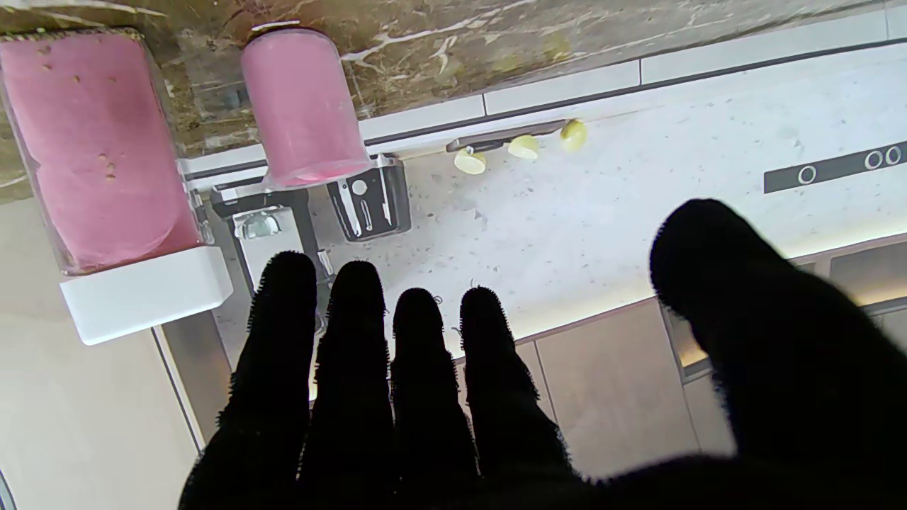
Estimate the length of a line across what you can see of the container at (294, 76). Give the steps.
Real size ≈ 5.6 cm
Opposite edges: (254, 116), (349, 96)
Apparent size = √((349 − 254)² + (116 − 96)²) = 97 px
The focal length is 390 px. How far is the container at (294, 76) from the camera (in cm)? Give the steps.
Distance from the camera = focal length × real size / apparent size = 390 × 5.6 / 97 = 22.5 cm
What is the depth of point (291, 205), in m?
0.56
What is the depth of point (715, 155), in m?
0.59
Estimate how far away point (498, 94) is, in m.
0.52
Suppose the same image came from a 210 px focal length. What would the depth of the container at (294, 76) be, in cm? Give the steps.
Distance from the camera = focal length × real size / apparent size = 210 × 5.6 / 97 = 12.1 cm
